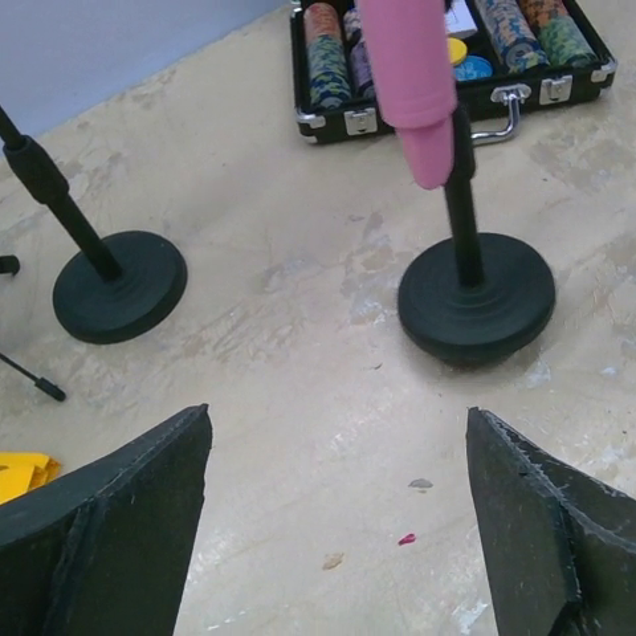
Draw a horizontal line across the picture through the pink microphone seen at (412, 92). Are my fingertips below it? yes
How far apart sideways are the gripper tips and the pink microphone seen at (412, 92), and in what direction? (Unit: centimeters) right: 2.6 cm
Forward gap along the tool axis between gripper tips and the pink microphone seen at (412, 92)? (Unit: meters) around 0.141 m
